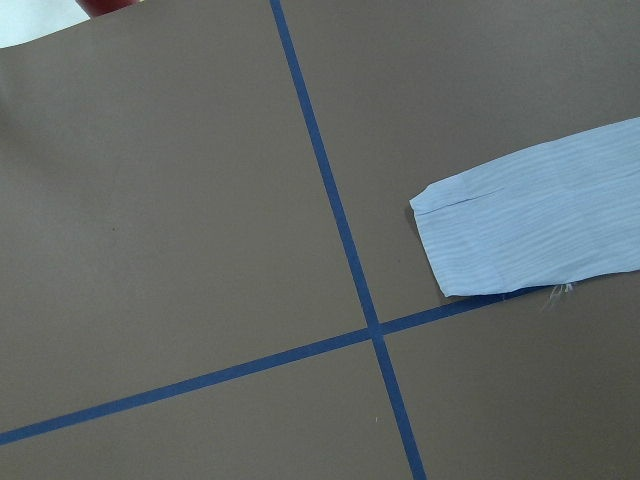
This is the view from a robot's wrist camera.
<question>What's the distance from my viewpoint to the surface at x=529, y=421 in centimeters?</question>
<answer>Approximately 36.1 cm.</answer>
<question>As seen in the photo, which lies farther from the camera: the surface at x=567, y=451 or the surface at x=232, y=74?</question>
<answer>The surface at x=232, y=74 sits farther back.</answer>
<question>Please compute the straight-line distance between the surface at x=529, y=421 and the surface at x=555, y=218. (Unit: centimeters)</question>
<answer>Approximately 16.5 cm.</answer>
